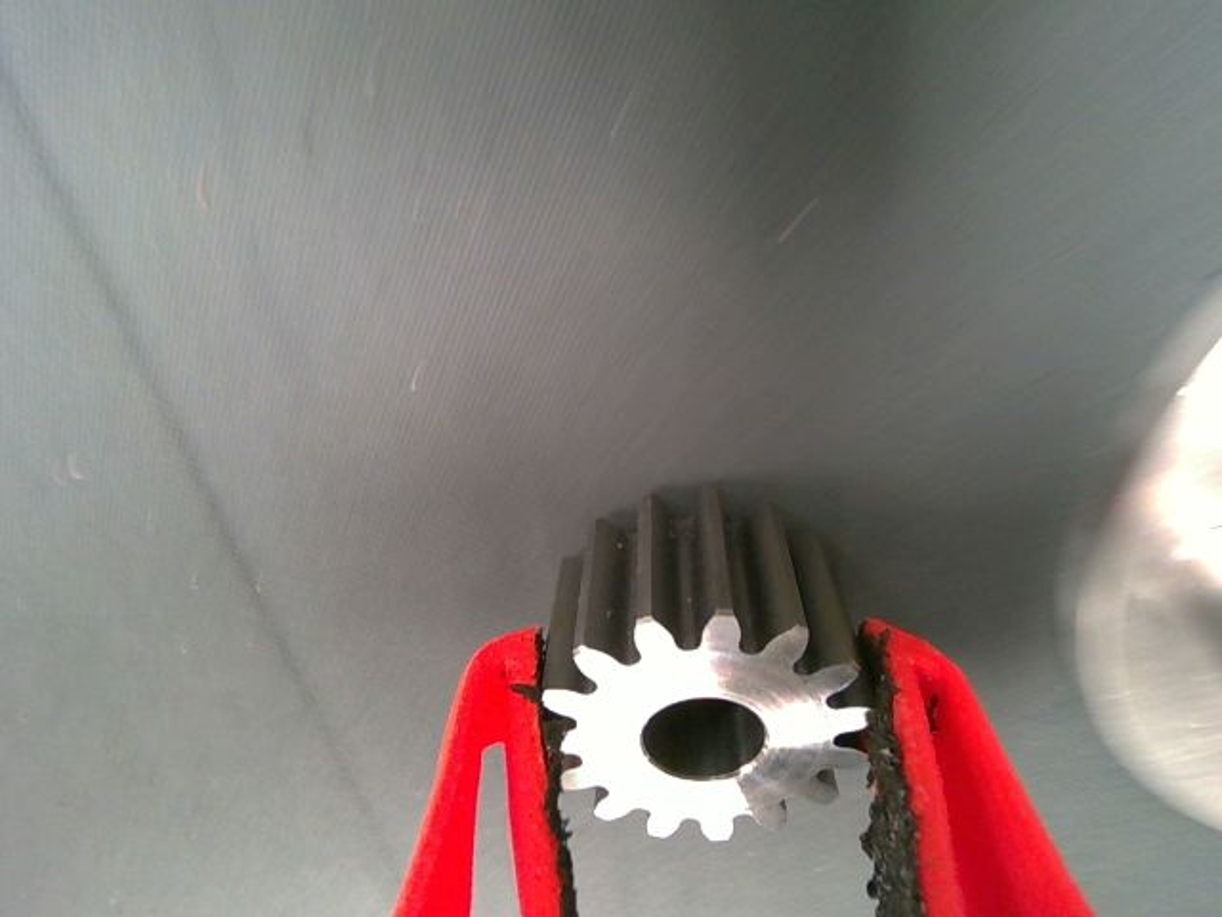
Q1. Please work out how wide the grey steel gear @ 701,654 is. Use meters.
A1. ~0.036 m

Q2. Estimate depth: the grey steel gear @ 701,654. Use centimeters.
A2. ~8.2 cm

